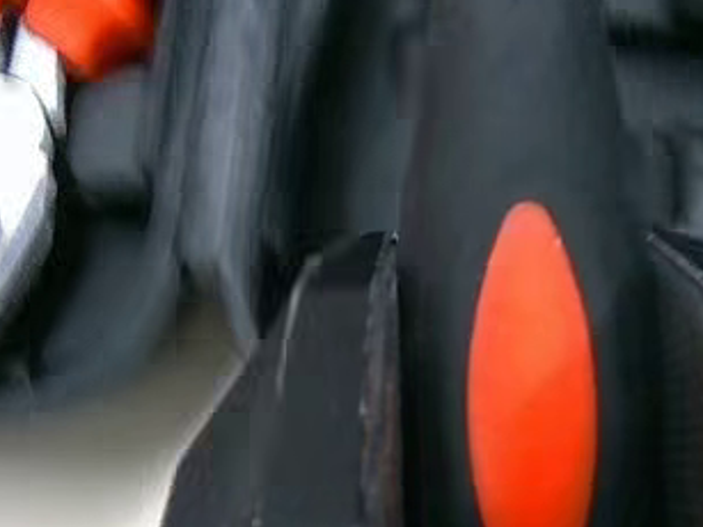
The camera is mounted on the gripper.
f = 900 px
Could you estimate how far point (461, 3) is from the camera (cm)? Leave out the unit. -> 8.8
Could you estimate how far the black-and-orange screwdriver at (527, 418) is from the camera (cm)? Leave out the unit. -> 7.1
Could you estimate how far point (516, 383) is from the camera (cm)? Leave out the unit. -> 7.2
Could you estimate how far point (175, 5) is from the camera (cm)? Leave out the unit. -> 15.4
